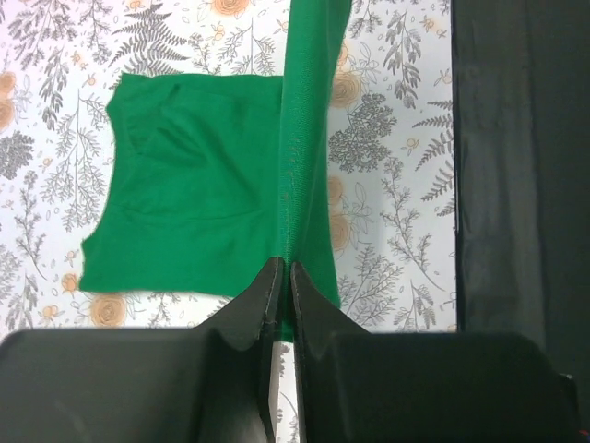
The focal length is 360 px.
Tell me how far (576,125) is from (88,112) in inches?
19.66

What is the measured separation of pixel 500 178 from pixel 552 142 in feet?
0.185

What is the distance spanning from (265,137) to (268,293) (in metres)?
0.282

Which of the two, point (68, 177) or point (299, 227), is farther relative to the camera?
point (68, 177)

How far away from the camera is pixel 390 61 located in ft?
1.184

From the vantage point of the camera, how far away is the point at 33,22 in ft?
1.489

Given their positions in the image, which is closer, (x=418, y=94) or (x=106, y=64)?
(x=418, y=94)

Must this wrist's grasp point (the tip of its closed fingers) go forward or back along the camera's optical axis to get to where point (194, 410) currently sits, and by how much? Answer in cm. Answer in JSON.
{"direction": "back", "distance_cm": 11.2}

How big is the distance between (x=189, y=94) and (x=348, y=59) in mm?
171

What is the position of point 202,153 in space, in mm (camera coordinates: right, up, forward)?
(-86, 72, 365)

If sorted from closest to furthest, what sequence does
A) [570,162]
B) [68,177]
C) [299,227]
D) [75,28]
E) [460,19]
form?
[299,227]
[570,162]
[460,19]
[68,177]
[75,28]

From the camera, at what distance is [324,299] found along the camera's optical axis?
0.099 meters

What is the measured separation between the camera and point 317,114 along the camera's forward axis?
0.154m

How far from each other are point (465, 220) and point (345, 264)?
0.114 m

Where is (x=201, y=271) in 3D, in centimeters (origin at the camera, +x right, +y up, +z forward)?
(-8.3, -4.5, 34.9)

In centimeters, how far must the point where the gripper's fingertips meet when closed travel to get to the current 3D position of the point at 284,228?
1.7

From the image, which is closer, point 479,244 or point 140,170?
point 479,244

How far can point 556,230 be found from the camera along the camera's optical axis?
12.10 inches

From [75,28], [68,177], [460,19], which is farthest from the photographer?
[75,28]

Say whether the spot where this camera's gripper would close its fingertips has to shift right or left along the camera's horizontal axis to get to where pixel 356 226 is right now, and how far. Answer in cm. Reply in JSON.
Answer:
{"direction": "right", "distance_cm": 6.5}

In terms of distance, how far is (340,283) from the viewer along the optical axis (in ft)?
1.087

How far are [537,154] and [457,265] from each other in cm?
12.4

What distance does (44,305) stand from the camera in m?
0.381

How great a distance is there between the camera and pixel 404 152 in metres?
0.343

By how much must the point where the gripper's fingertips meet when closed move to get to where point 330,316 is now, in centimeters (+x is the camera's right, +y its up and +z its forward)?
(1.2, -0.4, -6.2)

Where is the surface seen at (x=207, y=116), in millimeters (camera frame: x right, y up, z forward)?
(-82, 111, 372)

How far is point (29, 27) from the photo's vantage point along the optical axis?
0.454 m
